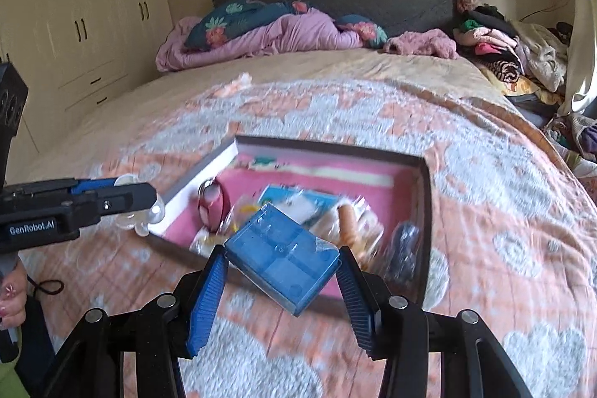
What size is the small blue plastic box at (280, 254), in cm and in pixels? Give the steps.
True span ≈ 4.1 cm
Edge pixels: (244, 225), (322, 288)
Span in pixels = √((322 − 244)² + (288 − 225)²) = 100 px
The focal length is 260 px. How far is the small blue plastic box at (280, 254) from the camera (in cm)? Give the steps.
Depth = focal length × true span / span in pixels = 260 × 4.1 / 100 = 10.7 cm
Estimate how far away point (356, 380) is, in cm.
15.2
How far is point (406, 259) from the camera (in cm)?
19.8
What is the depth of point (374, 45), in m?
1.244
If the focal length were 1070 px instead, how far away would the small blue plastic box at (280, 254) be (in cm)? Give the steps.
Depth = focal length × true span / span in pixels = 1070 × 4.1 / 100 = 43.9 cm
